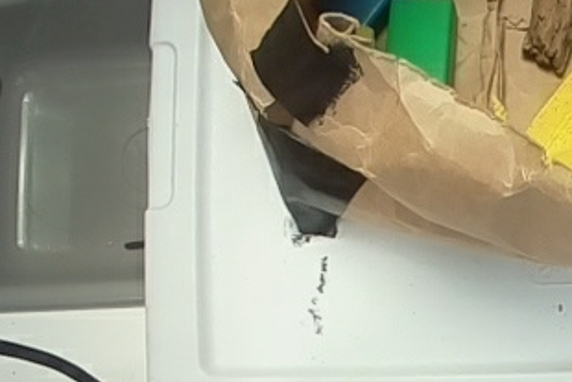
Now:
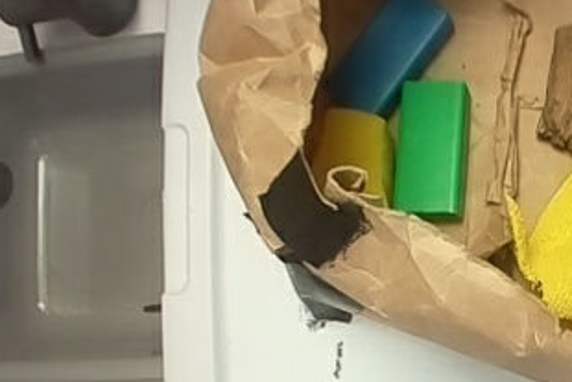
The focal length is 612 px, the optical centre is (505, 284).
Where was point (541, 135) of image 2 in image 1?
[526, 53]
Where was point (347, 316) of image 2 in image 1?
[333, 222]
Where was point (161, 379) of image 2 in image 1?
[142, 301]
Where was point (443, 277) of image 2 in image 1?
[432, 121]
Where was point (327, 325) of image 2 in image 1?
[312, 240]
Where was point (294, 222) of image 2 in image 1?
[284, 73]
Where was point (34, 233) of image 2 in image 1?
[16, 164]
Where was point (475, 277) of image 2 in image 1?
[463, 119]
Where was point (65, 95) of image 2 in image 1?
[53, 24]
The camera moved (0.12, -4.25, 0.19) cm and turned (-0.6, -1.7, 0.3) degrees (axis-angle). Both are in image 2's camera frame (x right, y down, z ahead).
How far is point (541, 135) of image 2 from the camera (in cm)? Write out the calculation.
Match in image 1: (526, 53)
Lens distortion: small
Without the rotation = (526, 53) rotated by (0.6, 1.7, -0.3) degrees = (543, 45)
Disparity in y = 45 - 135 = -90 px
Pixels from centre = 45 - 284 = -239 px
Depth = (focal length · move down - pixels from centre · move ahead) / disparity = (612 · (-4.25) - (-239) · 0.19) / (-90) = (-2601 - (-45.41)) / (-90) = -2555.59 / (-90) = 28.4 cm
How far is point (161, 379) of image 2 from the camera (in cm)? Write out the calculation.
Match in image 1: (142, 301)
Lens distortion: too large to triangulate
Depth ≈ 30.1 cm
